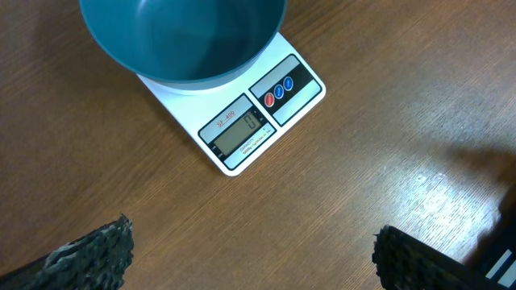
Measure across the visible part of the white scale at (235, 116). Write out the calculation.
Physical size: about 15.2 cm
Edge pixels: (184, 128), (286, 39)
Size in the image = sqrt((286 - 184)^2 + (128 - 39)^2) = 135 px
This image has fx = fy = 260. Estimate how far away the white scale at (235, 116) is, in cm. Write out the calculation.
Depth = focal length * physical size / size in the image = 260 * 15.2 / 135 = 29.3 cm
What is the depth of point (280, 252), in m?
0.286
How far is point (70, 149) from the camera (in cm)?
28.7
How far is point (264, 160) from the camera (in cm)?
30.0
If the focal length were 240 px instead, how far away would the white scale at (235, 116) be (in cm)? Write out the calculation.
Depth = focal length * physical size / size in the image = 240 * 15.2 / 135 = 27.0 cm
